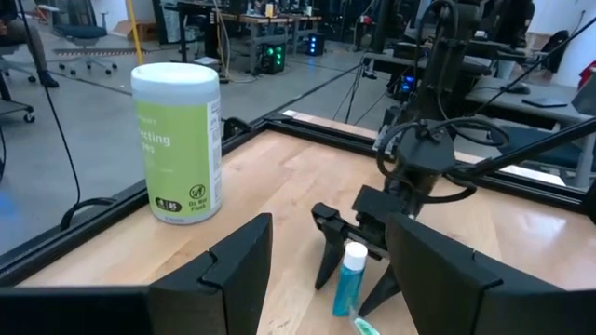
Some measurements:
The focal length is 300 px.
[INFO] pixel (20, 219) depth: 1.6 metres.
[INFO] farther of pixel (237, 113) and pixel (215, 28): Pixel (215, 28).
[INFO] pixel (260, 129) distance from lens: 0.8 metres.
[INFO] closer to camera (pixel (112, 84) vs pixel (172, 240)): Pixel (172, 240).
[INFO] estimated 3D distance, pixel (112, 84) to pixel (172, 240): 4.0 metres.
